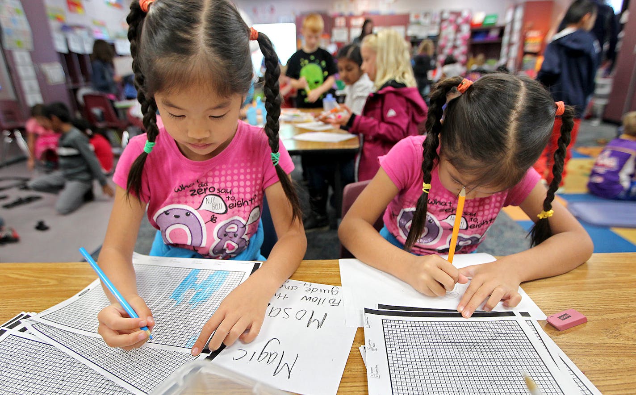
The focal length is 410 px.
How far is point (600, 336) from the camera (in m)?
0.47
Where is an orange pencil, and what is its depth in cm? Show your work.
Position in the image: (457, 223)
Edge pixels: (449, 262), (464, 186)
Size in pixels = √((464 − 449)² + (262 − 186)²) = 77 px
Real size ≈ 10.2 cm
Distance = focal length × real size / size in pixels = 410 × 10.2 / 77 = 54.3 cm
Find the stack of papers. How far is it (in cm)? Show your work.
Position in the image: (451, 339)
Edge pixels: (348, 311), (600, 393)
Size in pixels = √((600 − 348)² + (393 − 311)²) = 265 px
Real size ≈ 29.0 cm
Distance = focal length × real size / size in pixels = 410 × 29.0 / 265 = 44.9 cm
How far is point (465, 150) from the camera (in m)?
0.60
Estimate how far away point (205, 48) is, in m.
0.54
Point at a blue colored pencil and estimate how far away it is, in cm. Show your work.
Position in the image: (112, 288)
Edge pixels: (80, 248), (151, 338)
Size in pixels = √((151 − 80)² + (338 − 248)²) = 115 px
Real size ≈ 13.0 cm
Distance = focal length × real size / size in pixels = 410 × 13.0 / 115 = 46.3 cm
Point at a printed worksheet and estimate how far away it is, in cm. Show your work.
Position in the image: (164, 297)
Edge pixels: (32, 318), (257, 266)
Size in pixels = √((257 − 32)² + (318 − 266)²) = 231 px
Real size ≈ 30.3 cm
Distance = focal length × real size / size in pixels = 410 × 30.3 / 231 = 53.8 cm
